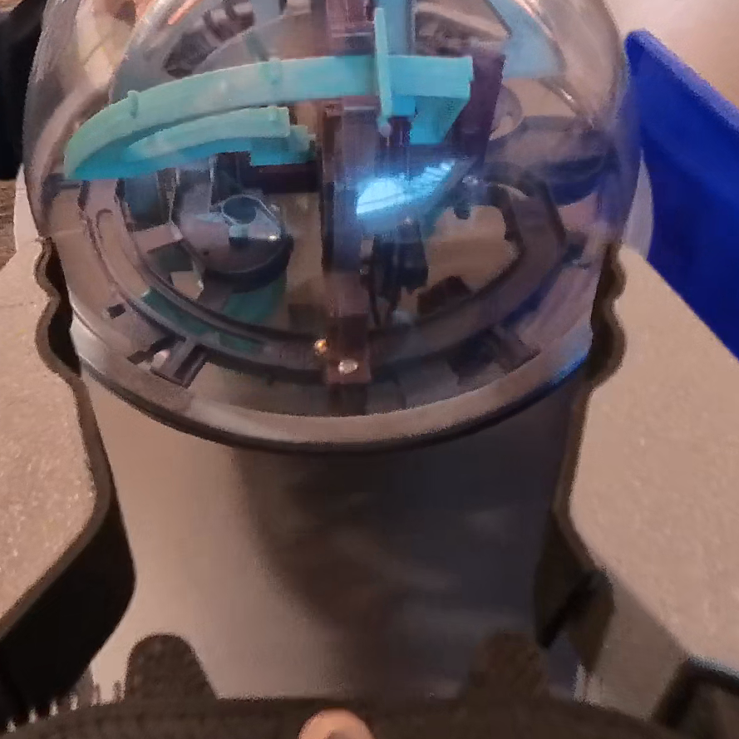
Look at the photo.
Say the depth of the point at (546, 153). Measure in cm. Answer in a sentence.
The depth is 12.2 centimeters.
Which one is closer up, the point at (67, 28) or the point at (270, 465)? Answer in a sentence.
The point at (67, 28) is nearer.
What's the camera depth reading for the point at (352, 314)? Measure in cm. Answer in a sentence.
It's about 11.9 centimeters away.
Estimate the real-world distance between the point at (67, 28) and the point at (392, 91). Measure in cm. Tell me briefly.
Somewhere around 6.9 centimeters.
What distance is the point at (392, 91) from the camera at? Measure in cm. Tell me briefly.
Roughly 10.9 centimeters.
